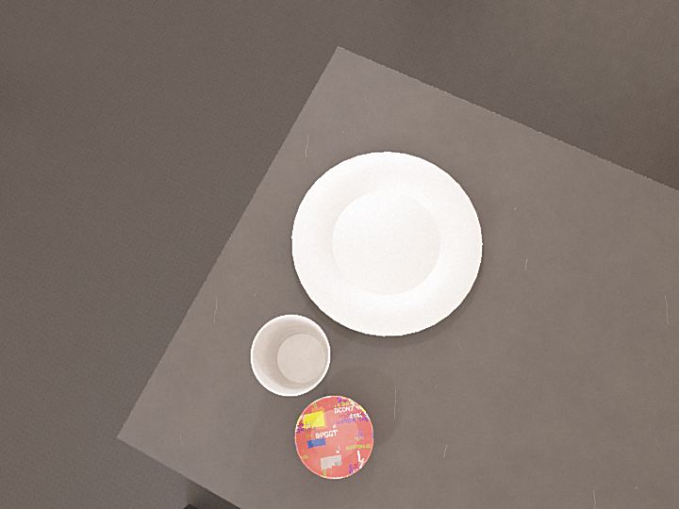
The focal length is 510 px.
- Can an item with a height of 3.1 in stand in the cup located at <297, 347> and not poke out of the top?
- yep
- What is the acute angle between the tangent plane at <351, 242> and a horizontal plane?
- 0 deg
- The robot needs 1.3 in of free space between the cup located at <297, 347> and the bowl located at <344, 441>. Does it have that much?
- nope
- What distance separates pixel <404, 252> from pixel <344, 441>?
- 10.5 in
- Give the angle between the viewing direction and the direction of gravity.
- 13 deg
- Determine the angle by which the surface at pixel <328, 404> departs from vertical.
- 44 deg
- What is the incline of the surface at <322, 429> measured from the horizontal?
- 0 deg
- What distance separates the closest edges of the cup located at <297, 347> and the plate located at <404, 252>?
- 1.3 in
